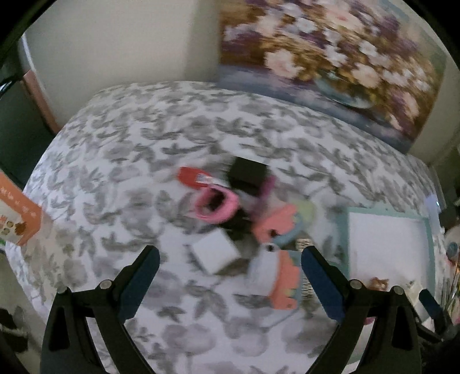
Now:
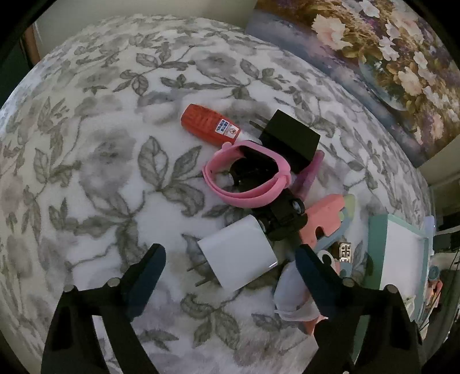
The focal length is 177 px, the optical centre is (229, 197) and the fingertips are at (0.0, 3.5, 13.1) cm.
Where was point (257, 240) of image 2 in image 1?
[221, 243]
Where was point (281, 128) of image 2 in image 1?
[237, 170]
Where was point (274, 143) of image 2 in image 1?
[235, 181]
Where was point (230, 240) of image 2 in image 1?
[206, 243]
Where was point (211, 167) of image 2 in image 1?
[197, 203]
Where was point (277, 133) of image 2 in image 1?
[234, 174]
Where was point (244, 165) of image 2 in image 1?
[217, 199]
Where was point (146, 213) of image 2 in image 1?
[163, 235]
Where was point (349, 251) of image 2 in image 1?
[308, 244]
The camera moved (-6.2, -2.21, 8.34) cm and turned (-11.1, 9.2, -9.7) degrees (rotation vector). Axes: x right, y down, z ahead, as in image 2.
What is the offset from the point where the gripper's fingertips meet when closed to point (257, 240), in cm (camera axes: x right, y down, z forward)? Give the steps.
Same point in image 1: (221, 243)
Lens distortion: small
Corrected for the turn = (221, 243) rotated by (11.1, -9.2, 9.7) degrees = (188, 204)
Shift in x = 188 − 257 = -69 px
Pixels from centre = 188 − 229 = -41 px
Depth = (focal length × move right − pixels from centre × move ahead) / shift = (177 × (-6.2) − (-41) × 8.34) / (-69) = (-1097.4 − (-341.94)) / (-69) = -755.46 / (-69) = 10.9 cm
Right of the camera = (x − centre x) × depth / focal length = (257 − 229) × 10.9 / 177 = 1.7 cm
Down from the camera = (y − centre y) × depth / focal length = (240 − 197) × 10.9 / 177 = 2.6 cm
Offset = (right, down, depth) − fingertips = (1.7, 2.6, 10.9) − (0.0, 3.5, 13.1) = (1.7, -0.9, -2.2) cm
Would closing now pinch that exact spot? maybe
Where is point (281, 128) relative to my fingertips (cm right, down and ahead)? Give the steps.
Same point in image 1: (237, 170)
Lens distortion: small
Corrected for the turn = (237, 170) rotated by (11.1, -9.2, 9.7) degrees = (216, 133)
Shift in x = 216 − 281 = -65 px
Pixels from centre = 216 − 229 = -13 px
Depth = (focal length × move right − pixels from centre × move ahead) / shift = (177 × (-6.2) − (-13) × 8.34) / (-65) = (-1097.4 − (-108.42)) / (-65) = -988.98 / (-65) = 15.2 cm
Right of the camera ≈ 4.9 cm
Down from the camera ≈ -6.5 cm
Offset = (right, down, depth) − fingertips = (4.9, -6.5, 15.2) − (0.0, 3.5, 13.1) = (4.9, -10.0, 2.1) cm
Would closing now pinch that exact spot? no
